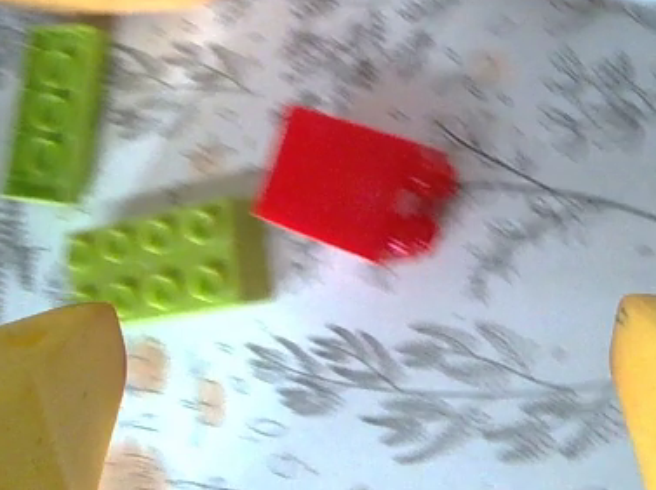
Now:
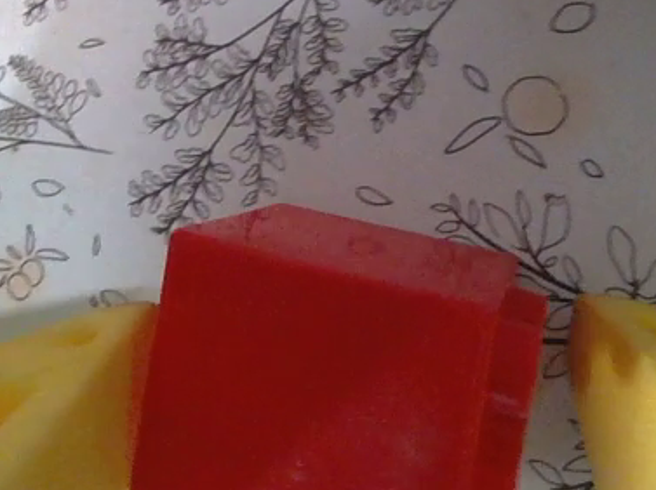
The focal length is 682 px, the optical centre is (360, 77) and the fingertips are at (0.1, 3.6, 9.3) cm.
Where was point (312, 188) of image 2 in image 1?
[367, 111]
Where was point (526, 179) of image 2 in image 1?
[473, 105]
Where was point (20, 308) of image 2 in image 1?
[207, 180]
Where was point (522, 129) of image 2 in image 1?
[473, 80]
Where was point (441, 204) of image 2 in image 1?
[431, 117]
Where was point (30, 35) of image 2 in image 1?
[222, 33]
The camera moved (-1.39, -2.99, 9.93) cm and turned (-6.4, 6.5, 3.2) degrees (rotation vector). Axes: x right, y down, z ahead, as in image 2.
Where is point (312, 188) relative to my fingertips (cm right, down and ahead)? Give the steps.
Same point in image 1: (367, 111)
Lens distortion: small
Corrected for the turn = (367, 111) rotated by (6.4, -6.5, -3.2) degrees = (289, 36)
Shift in y = 36 − 188 = -152 px
Pixels from centre = 36 − 77 = -41 px
Depth = (focal length × move down − pixels from centre × move ahead) / shift = (682 × (-2.99) − (-41) × 9.93) / (-152) = (-2039.18 − (-407.13)) / (-152) = -1632.05 / (-152) = 10.7 cm
Right of the camera = (x − centre x) × depth / focal length = (312 − 360) × 10.7 / 682 = -0.8 cm
Down from the camera = (y − centre y) × depth / focal length = (188 − 77) × 10.7 / 682 = 1.7 cm
From the fingertips = (right, down, depth) − fingertips = (-0.8, 1.7, 10.7) − (0.1, 3.6, 9.3) = (-0.9, -1.9, 1.4) cm
Would the fingertips close on that exact spot? no
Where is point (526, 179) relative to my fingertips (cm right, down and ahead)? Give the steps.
Same point in image 1: (473, 105)
Lens distortion: small
Corrected for the turn = (473, 105) rotated by (6.4, -6.5, -3.2) degrees = (394, 25)
Shift in y = 25 − 179 = -154 px
Pixels from centre = 25 − 77 = -52 px
Depth = (focal length × move down − pixels from centre × move ahead) / shift = (682 × (-2.99) − (-52) × 9.93) / (-154) = (-2039.18 − (-516.36)) / (-154) = -1522.82 / (-154) = 9.9 cm
Right of the camera = (x − centre x) × depth / focal length = (526 − 360) × 9.9 / 682 = 2.4 cm
Down from the camera = (y − centre y) × depth / focal length = (179 − 77) × 9.9 / 682 = 1.5 cm
From the fingertips = (right, down, depth) − fingertips = (2.4, 1.5, 9.9) − (0.1, 3.6, 9.3) = (2.3, -2.1, 0.6) cm
Would the fingertips close on that exact spot? maybe
